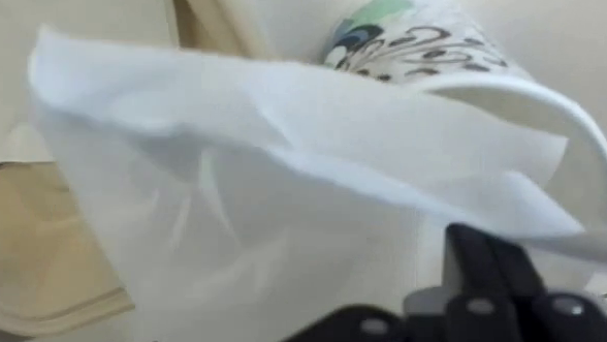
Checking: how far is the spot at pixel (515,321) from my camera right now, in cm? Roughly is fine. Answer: 12 cm.
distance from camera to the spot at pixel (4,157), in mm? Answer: 304 mm.
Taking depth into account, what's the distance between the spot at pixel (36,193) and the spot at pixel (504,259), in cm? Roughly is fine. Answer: 23 cm.
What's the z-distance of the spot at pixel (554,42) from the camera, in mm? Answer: 289 mm.
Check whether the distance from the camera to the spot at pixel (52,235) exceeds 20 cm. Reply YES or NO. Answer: YES.
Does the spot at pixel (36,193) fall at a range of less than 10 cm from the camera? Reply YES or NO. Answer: NO.
